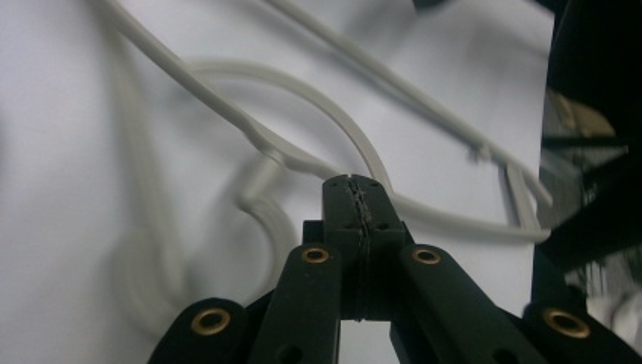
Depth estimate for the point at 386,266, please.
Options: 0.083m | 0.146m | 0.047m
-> 0.083m
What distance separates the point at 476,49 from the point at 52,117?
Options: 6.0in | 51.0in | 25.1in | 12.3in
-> 12.3in
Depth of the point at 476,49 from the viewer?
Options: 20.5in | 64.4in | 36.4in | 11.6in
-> 11.6in
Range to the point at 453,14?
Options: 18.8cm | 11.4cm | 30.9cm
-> 30.9cm
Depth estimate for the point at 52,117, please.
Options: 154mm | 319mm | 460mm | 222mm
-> 154mm
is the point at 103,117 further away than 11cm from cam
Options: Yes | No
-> Yes
